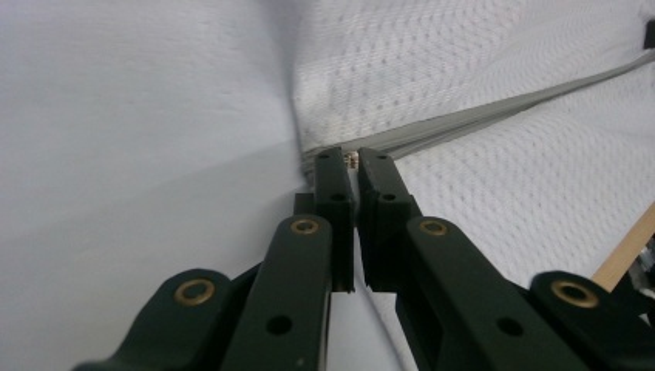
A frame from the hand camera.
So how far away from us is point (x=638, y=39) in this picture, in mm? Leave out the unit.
296
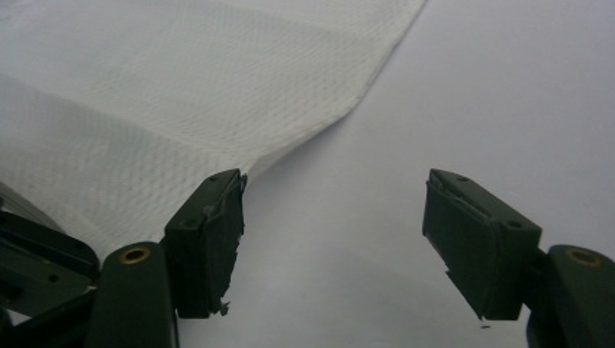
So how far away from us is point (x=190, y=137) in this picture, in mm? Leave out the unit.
200
